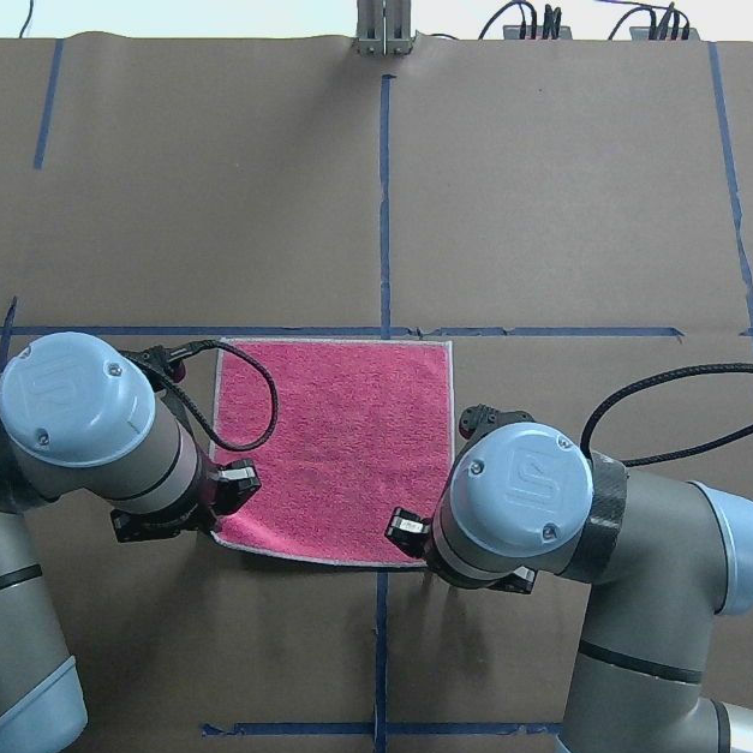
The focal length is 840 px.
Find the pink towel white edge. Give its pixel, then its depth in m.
(365, 430), 0.853 m
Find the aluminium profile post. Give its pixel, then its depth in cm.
(382, 28), 99.2 cm
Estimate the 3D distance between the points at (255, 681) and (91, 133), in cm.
65.3
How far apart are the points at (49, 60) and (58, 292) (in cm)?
32.8
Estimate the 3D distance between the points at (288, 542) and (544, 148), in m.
0.547
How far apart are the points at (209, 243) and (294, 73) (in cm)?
25.6
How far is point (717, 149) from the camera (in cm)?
98.5
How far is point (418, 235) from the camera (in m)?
0.940
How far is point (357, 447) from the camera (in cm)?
84.5
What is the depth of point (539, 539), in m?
0.471
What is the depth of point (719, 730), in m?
0.487
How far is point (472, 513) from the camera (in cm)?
48.3
